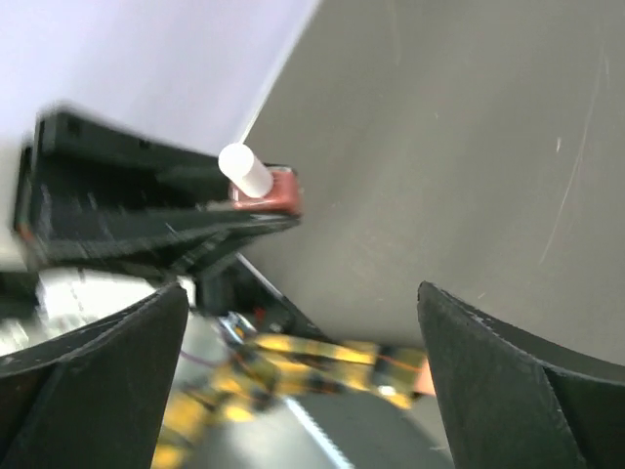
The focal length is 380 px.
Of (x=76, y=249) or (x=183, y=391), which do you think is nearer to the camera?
(x=76, y=249)

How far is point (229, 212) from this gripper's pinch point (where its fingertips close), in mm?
73

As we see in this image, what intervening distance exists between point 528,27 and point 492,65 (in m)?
0.063

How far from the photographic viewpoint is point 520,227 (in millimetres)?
482

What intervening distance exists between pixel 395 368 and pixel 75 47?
0.664 metres

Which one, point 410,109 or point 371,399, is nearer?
point 371,399

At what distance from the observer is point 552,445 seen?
0.224ft

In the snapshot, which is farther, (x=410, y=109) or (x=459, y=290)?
(x=410, y=109)

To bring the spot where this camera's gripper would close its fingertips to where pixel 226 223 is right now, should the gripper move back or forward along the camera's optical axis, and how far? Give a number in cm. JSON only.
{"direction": "forward", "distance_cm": 4.8}

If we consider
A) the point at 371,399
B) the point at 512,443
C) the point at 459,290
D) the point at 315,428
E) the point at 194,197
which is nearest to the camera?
the point at 512,443

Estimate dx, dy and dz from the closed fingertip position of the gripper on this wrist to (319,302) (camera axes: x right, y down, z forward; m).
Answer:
(0.016, 0.086, 0.480)

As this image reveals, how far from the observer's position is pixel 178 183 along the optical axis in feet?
0.708

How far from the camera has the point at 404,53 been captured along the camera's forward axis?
621 mm

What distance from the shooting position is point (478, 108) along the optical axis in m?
0.539

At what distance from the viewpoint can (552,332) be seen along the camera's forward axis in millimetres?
445

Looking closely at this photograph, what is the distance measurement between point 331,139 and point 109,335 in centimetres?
62.0

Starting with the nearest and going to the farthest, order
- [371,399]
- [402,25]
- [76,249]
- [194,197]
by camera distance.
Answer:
[76,249]
[194,197]
[371,399]
[402,25]

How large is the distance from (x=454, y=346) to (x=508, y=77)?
0.534 metres

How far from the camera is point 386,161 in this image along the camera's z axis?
60.5 cm

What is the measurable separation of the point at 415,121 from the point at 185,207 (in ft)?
1.489

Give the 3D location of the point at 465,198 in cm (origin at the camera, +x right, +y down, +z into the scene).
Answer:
(21.2, -5.4, 52.8)

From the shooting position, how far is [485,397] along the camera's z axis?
9.3 cm

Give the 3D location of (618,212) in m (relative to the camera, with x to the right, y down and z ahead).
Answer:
(0.348, -0.029, 0.430)

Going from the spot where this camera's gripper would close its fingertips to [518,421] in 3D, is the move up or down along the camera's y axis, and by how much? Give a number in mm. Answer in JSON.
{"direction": "down", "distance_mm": 18}

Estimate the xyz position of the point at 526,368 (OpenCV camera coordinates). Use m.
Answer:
(0.043, 0.026, 0.076)

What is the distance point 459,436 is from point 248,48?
822mm

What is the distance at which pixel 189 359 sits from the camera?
30.28 inches
